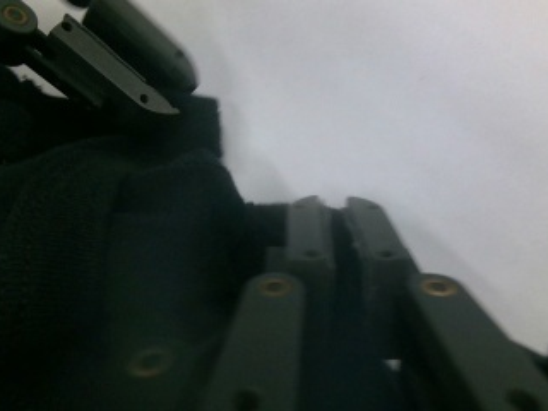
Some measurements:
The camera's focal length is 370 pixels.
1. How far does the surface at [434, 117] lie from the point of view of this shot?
5.1 in
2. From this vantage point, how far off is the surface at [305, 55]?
6.0 in
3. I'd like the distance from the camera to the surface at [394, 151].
5.0 in
